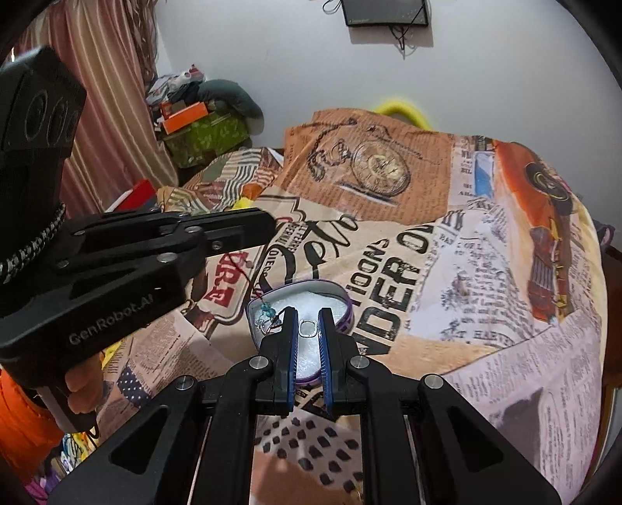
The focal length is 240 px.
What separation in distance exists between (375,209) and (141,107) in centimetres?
176.0

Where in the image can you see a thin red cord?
[240,270]

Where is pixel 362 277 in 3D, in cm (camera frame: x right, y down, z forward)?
(6.5, 2.2, 25.6)

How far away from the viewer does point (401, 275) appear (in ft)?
0.815

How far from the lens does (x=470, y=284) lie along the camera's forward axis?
0.212 metres

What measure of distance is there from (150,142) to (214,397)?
1.842 metres

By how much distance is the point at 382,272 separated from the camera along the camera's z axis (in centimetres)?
25.2

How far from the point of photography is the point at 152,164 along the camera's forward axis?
4.549 feet

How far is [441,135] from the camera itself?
538mm

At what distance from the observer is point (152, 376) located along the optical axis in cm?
21.4

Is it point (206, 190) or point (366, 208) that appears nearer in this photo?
point (366, 208)

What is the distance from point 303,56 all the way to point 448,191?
117.9cm

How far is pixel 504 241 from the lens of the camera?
24.9 centimetres

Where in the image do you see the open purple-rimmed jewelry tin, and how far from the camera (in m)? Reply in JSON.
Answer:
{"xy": [342, 299], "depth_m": 0.221}

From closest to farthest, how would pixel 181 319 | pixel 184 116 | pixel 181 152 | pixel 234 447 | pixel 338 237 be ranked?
pixel 234 447 < pixel 181 319 < pixel 338 237 < pixel 184 116 < pixel 181 152

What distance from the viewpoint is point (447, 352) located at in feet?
0.555

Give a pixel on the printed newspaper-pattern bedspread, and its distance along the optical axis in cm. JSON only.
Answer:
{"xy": [486, 272], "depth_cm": 21.7}

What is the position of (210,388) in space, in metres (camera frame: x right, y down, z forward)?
(-0.031, 0.044, 0.068)

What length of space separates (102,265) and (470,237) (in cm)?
35.5

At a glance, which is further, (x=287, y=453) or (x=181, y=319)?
(x=181, y=319)
